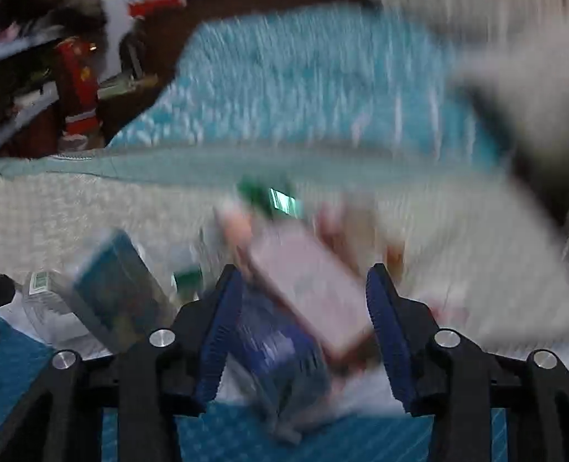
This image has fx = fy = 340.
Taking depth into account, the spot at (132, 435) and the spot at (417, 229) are 16 inches apart.
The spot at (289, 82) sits 45 inches from the camera.
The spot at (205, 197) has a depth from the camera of 20 inches.
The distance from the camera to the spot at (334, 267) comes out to 11 inches.
